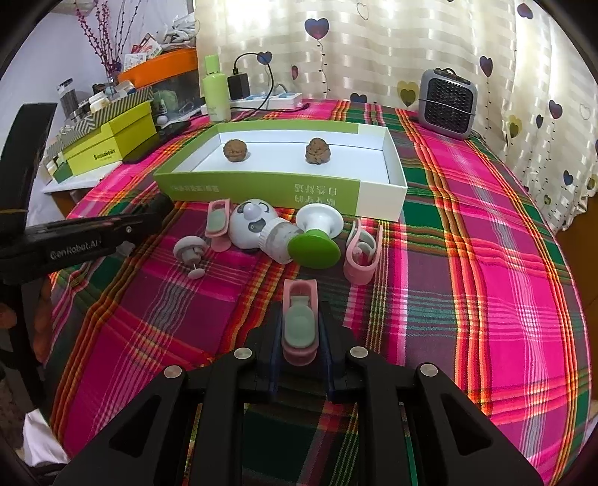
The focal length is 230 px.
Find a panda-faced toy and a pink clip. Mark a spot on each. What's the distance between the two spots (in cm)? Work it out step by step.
Panda-faced toy: pixel (250, 217), depth ≈ 16.5 cm
Pink clip: pixel (362, 258), depth ≈ 14.5 cm
Difference in the image plane ≈ 8.2 cm
Depth difference = 16.5 − 14.5 = 2.0 cm
Distance = √(difference in the image plane² + depth difference²) = √(8.2² + 2.0²) = 8.4 cm
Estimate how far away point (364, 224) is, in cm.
18.2
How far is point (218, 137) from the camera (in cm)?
30.0
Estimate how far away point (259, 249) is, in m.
0.171
